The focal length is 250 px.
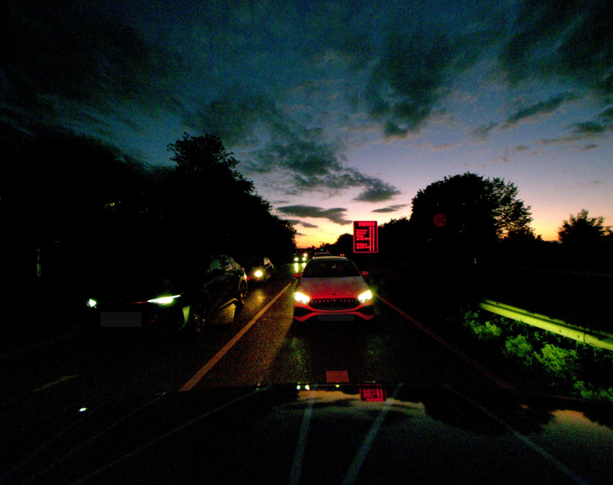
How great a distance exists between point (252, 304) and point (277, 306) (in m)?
1.03

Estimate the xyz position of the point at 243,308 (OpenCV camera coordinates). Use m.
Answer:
(-1.94, 2.01, 7.76)

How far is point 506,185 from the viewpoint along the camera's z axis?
29.1 metres

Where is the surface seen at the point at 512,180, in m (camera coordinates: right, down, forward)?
(23.30, -7.02, 28.20)

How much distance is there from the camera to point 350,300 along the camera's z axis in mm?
4984

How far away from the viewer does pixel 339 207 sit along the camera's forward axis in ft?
85.4

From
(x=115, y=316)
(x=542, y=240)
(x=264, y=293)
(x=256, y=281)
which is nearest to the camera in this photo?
(x=115, y=316)

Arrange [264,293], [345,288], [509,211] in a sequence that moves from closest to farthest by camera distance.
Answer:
1. [345,288]
2. [264,293]
3. [509,211]

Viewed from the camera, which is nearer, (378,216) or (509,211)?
(378,216)

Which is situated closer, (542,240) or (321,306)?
(321,306)

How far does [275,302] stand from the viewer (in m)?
8.83

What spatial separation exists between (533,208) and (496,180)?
15.8 feet

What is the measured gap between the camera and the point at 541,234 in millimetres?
60063

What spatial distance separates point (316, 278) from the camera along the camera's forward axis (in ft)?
26.2

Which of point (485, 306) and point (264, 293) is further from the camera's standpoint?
point (264, 293)

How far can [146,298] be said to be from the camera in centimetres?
459

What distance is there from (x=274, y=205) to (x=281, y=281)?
4911cm

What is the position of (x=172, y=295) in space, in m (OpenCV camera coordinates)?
(-2.47, 0.98, 4.75)

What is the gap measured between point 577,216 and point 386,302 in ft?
114

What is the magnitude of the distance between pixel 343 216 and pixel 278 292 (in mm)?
16705

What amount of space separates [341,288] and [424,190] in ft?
121

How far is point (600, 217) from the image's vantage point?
2723 centimetres

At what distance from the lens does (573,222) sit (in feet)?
93.2
